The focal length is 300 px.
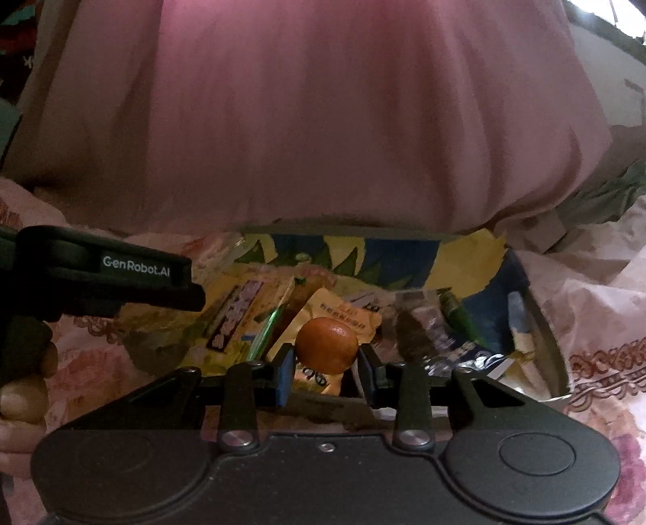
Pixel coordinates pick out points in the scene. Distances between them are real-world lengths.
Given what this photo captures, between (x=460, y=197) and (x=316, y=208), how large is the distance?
0.762ft

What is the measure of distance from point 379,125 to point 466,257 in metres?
0.258

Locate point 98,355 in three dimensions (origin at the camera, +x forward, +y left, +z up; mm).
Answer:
(235, 231, -77)

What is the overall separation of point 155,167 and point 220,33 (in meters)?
0.306

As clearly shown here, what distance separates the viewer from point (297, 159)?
500 mm

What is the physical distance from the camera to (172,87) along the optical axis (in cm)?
43.8

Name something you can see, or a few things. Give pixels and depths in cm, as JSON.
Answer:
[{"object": "box", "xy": [541, 318], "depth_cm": 20.9}, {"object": "small orange mandarin", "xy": [327, 345], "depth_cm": 13.5}]

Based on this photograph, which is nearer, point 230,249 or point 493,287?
point 493,287

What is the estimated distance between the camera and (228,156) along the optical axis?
0.518m

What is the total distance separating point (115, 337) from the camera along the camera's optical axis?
254 millimetres

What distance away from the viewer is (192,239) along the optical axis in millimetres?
409

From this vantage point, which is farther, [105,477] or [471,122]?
[471,122]

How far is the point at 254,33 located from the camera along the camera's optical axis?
1.321ft

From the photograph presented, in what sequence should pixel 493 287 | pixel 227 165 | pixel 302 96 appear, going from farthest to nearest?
pixel 227 165
pixel 302 96
pixel 493 287

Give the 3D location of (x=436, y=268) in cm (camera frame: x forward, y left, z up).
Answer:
(34.6, -13.1, 1.3)

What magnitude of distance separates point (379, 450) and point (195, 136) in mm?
604

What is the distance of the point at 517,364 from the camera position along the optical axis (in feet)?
0.649

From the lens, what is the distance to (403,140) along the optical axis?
425 millimetres
